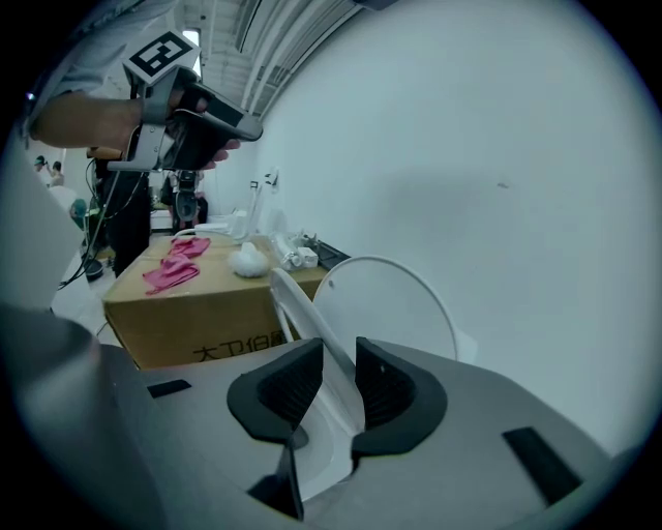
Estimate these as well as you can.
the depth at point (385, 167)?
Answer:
Approximately 46.8 centimeters.
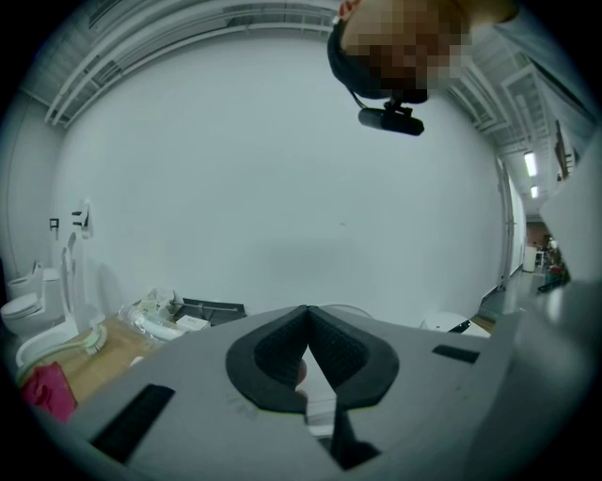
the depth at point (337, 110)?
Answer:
Approximately 53.9 centimeters.
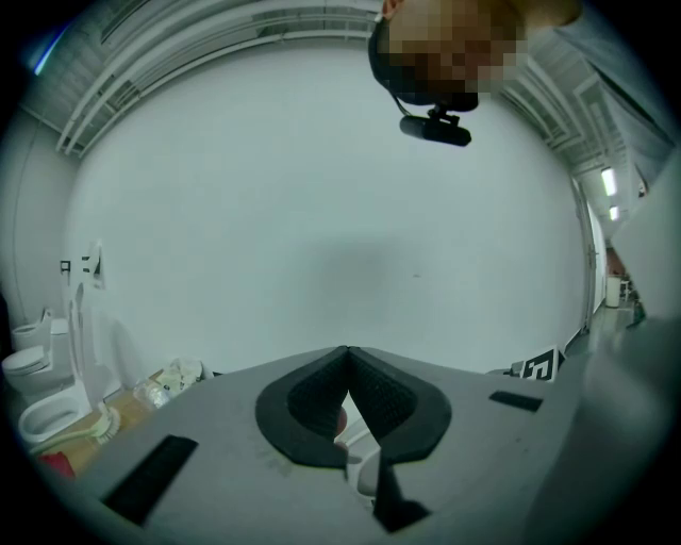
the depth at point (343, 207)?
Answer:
Approximately 45.3 centimeters.
